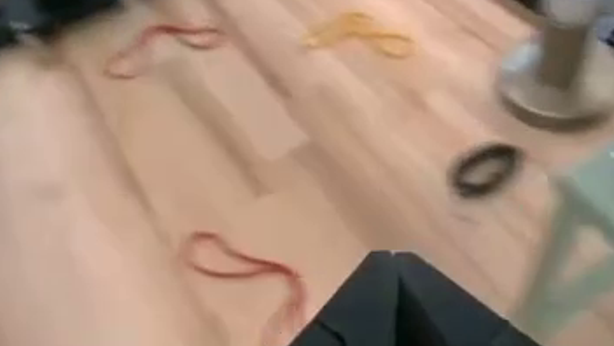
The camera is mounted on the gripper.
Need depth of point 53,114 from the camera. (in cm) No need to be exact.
53 cm
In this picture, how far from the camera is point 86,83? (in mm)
552 mm
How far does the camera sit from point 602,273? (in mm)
349 mm
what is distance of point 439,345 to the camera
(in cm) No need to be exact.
7 cm
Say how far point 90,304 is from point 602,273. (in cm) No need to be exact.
34 cm
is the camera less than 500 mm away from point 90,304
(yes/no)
yes
